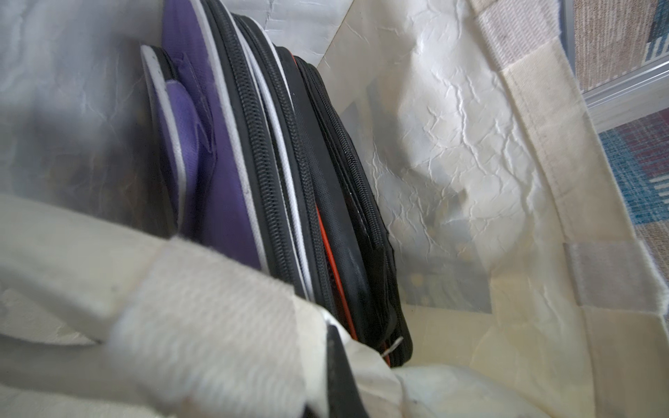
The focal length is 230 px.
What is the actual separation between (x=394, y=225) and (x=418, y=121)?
9.2 cm

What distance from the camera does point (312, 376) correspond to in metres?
0.064

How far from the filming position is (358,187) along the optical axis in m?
0.169

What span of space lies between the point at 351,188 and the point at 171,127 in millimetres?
111

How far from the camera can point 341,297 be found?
0.136 meters

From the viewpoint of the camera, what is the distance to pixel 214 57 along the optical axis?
0.343 ft

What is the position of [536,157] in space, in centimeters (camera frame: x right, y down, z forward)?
(12.4, -2.7, 13.9)

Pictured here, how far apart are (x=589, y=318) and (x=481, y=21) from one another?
0.173 metres

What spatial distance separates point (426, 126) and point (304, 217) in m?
0.134

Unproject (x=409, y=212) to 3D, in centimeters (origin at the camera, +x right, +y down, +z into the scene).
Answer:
(7.8, 0.7, 22.3)

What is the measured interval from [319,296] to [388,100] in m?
0.162

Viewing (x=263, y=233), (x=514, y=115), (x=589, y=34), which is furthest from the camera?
(x=589, y=34)

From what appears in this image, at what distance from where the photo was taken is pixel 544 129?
13.4 centimetres

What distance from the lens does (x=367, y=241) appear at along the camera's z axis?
0.167 meters

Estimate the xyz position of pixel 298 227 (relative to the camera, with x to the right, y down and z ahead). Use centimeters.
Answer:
(-1.4, 1.0, 10.9)

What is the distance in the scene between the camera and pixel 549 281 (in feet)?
0.481

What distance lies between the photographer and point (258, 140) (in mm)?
104

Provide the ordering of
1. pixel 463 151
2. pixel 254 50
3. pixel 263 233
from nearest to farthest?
pixel 263 233 < pixel 254 50 < pixel 463 151

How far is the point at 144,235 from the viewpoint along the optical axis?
0.216 ft

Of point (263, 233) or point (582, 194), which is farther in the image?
point (582, 194)

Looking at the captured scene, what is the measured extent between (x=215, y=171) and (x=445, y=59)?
0.161m

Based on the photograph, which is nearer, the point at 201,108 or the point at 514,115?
the point at 201,108

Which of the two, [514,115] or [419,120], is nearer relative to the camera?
[514,115]
